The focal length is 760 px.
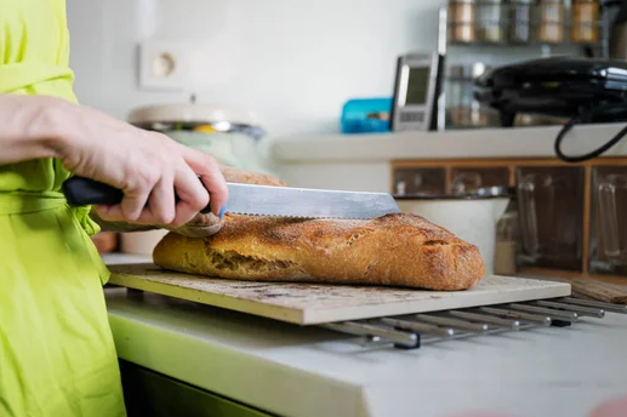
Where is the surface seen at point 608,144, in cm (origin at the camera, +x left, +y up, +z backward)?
(-42, 9, -107)

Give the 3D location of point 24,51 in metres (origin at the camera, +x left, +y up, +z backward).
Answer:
(0.23, 0.12, -0.60)

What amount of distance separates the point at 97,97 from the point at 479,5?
41.8 inches

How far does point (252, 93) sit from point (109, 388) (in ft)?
4.01

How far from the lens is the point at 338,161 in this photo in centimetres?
153

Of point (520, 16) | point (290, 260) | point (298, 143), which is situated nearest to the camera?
point (290, 260)

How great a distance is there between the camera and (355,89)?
1.87 m

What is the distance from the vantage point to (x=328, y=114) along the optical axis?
1.85 m

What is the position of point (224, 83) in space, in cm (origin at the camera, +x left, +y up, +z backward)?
(21, 29, -176)

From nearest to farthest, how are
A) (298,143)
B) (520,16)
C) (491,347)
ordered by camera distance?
(491,347), (298,143), (520,16)

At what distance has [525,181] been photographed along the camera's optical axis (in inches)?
47.9

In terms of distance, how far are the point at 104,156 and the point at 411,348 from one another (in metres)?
0.27

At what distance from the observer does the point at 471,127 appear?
2.11 m

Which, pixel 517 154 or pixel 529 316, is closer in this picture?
pixel 529 316

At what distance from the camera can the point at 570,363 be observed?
0.54 metres

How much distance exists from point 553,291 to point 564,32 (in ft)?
5.36

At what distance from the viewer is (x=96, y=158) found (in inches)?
22.1

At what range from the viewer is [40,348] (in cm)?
58

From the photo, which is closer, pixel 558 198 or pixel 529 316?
pixel 529 316

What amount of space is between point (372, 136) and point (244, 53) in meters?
0.48

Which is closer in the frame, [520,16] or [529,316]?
[529,316]

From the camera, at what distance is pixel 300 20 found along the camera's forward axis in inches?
71.2

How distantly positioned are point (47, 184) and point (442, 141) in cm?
83
